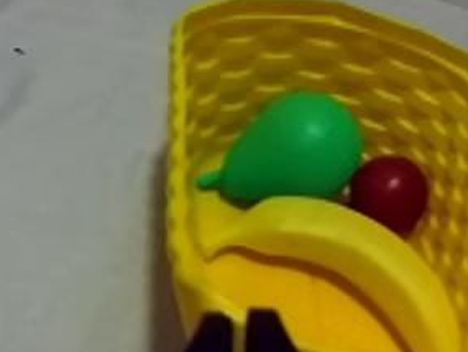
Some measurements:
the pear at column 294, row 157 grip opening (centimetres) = 7.1
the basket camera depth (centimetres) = 34.0
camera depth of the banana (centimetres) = 32.3
